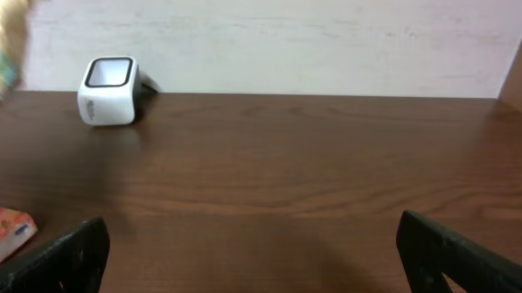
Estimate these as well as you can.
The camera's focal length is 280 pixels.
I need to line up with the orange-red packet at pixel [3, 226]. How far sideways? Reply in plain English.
The side-to-side move that centers the gripper on the orange-red packet at pixel [3, 226] is 0.225 m to the left.

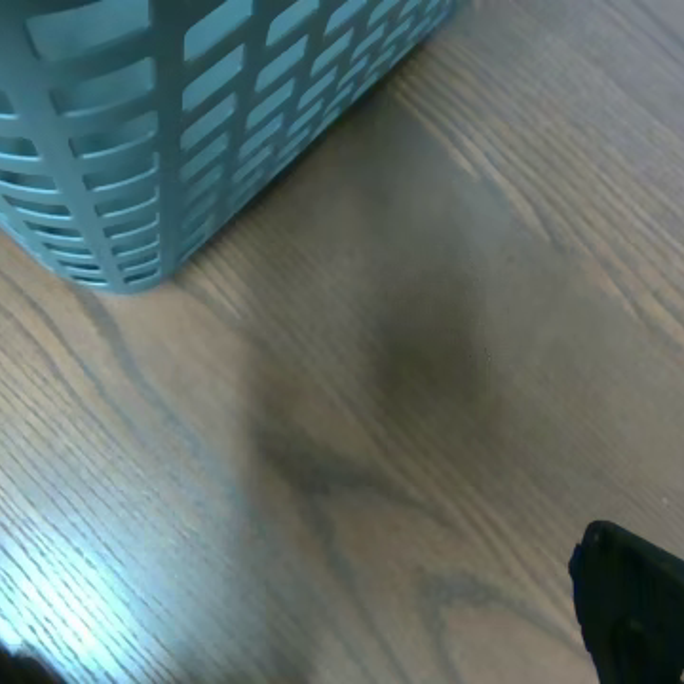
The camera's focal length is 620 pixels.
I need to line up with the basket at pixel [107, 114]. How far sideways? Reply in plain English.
The side-to-side move that centers the gripper on the basket at pixel [107, 114] is 0.041 m to the left.

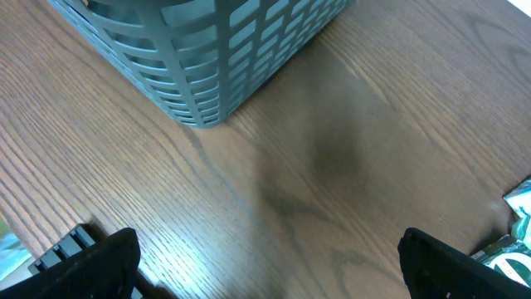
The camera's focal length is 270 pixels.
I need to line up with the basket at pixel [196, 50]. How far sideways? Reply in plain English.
The side-to-side move that centers the gripper on the basket at pixel [196, 50] is 0.041 m to the left.

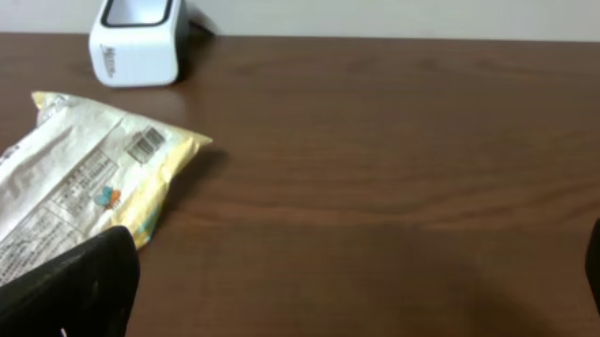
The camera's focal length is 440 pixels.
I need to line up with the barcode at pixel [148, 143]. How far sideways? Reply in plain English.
The side-to-side move that centers the gripper on the barcode at pixel [148, 143] is 0.139 m to the left.

